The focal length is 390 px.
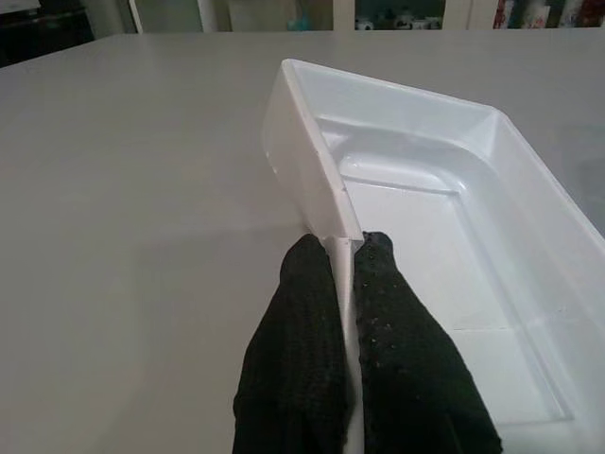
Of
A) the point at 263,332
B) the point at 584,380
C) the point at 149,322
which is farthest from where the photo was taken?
the point at 149,322

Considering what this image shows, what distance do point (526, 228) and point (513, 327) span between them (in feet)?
0.15

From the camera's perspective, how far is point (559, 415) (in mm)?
123

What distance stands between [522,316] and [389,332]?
112 millimetres

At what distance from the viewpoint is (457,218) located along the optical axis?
0.18m

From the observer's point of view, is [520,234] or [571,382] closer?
[571,382]

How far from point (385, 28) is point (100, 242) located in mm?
1079

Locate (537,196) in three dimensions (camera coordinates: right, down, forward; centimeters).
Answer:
(10.2, -1.3, 16.9)

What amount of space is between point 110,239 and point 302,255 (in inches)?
6.79

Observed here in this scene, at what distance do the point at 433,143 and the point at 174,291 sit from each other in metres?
0.14

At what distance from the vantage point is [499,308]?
14.8cm

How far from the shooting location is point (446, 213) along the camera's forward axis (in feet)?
0.58

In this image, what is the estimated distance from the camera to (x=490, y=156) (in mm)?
181

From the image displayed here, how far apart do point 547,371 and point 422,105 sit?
0.12 metres

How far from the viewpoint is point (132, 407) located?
0.434 ft

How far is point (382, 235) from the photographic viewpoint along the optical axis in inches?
3.51

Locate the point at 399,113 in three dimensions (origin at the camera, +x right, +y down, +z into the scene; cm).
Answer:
(4.2, -4.9, 17.0)

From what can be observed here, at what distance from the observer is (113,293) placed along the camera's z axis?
0.586 ft

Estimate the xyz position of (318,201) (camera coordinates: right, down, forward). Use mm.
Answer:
(3, -6, 100)

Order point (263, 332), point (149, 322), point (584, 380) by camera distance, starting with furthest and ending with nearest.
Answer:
point (149, 322) > point (584, 380) > point (263, 332)

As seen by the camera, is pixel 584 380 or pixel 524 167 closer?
pixel 584 380

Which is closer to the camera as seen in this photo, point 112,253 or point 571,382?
point 571,382

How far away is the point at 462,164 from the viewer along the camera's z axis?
0.601ft
